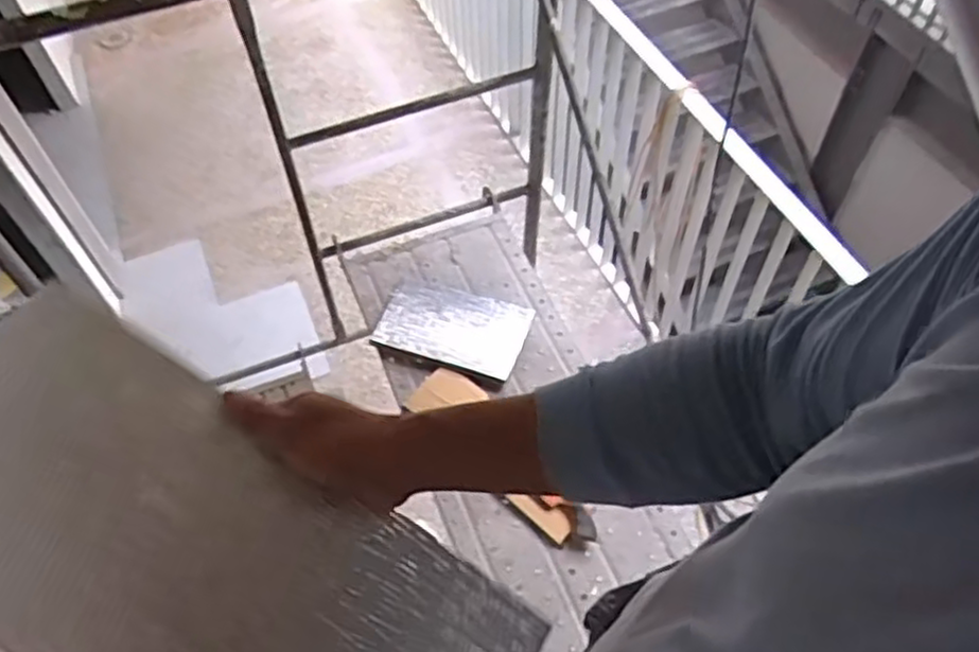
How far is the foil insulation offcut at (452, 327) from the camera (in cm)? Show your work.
Opposite edges: (384, 307), (524, 347)
Physical size: about 31.7 cm
Apparent size = sqrt((524 - 384)^2 + (347 - 307)^2) = 146 px
Focal length: about 780 px
Depth = focal length * physical size / apparent size = 780 * 31.7 / 146 = 169.4 cm
